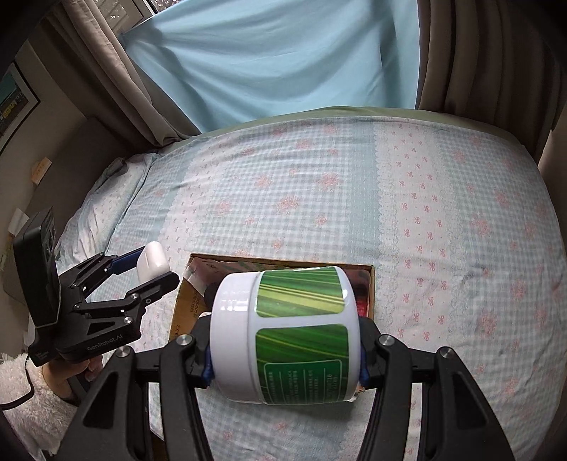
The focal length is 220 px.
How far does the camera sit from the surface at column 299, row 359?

73 mm.

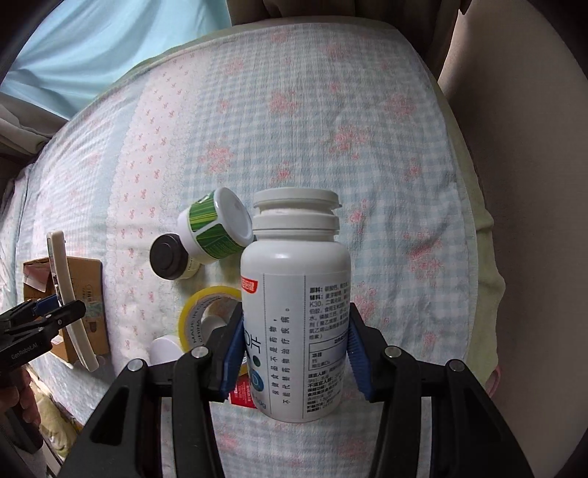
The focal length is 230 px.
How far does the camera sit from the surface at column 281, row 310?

83 mm.

